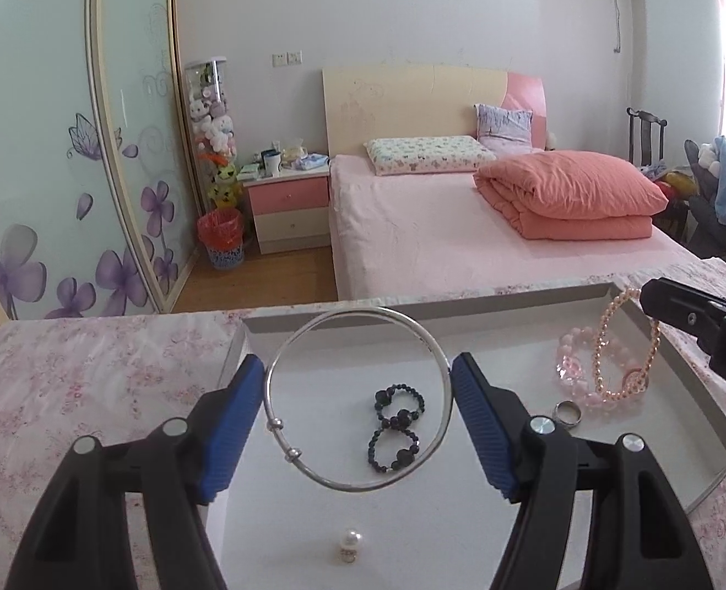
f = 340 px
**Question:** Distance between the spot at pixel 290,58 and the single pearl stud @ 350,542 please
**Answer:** 2.13 m

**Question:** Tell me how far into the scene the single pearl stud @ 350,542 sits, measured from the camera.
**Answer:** 0.14 m

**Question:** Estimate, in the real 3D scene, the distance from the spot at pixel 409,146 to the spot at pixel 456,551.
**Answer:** 1.80 m

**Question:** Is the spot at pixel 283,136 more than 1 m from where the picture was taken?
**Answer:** Yes

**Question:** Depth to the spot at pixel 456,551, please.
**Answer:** 0.13 m

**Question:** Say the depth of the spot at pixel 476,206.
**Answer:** 1.26 m

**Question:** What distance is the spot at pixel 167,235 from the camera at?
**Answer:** 1.54 m

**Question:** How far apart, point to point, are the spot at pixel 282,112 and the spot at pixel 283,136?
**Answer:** 0.16 m

